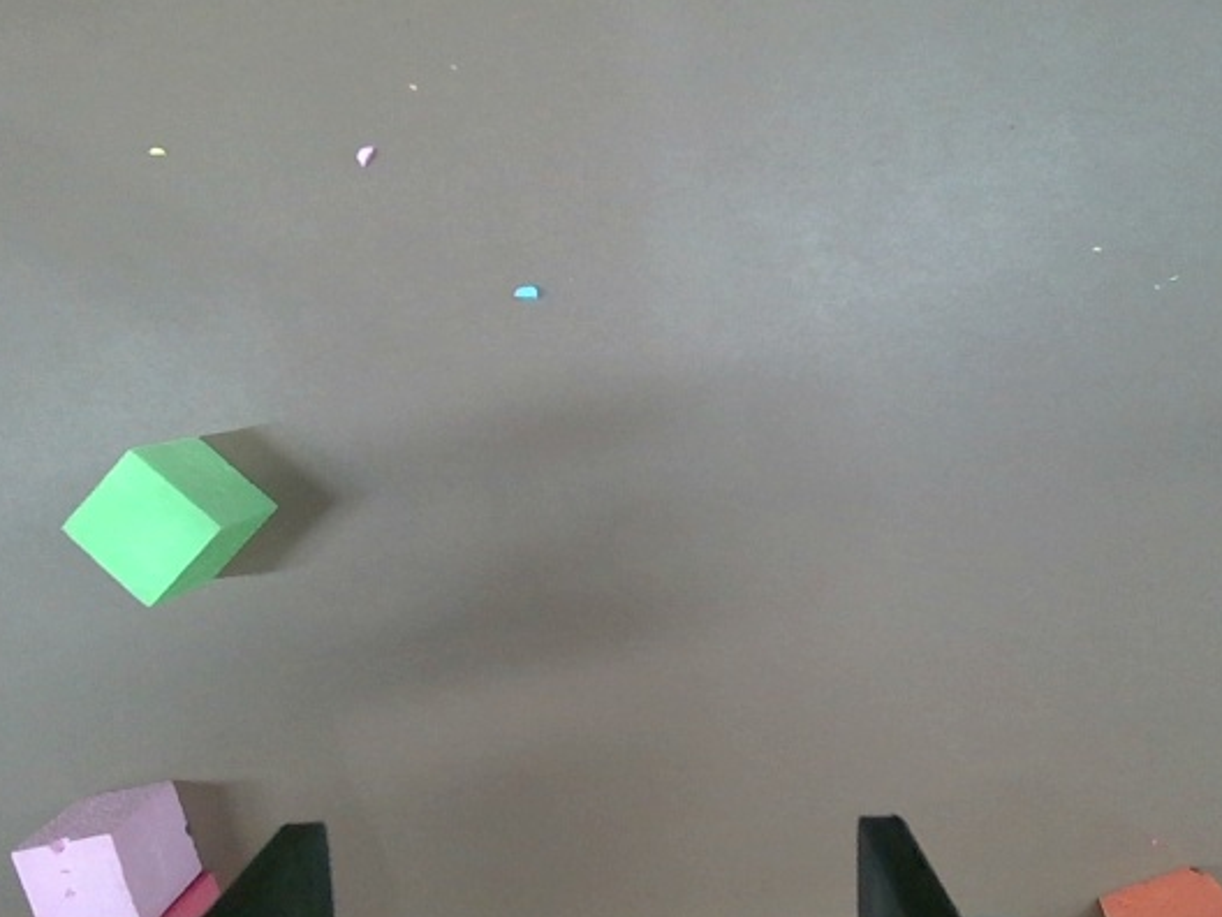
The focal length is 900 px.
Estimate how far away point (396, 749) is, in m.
0.522
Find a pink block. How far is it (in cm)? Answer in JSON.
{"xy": [112, 860], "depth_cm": 47.9}
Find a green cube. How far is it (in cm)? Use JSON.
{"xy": [174, 510], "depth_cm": 43.8}
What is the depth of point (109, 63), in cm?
46.0
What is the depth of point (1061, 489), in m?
0.467
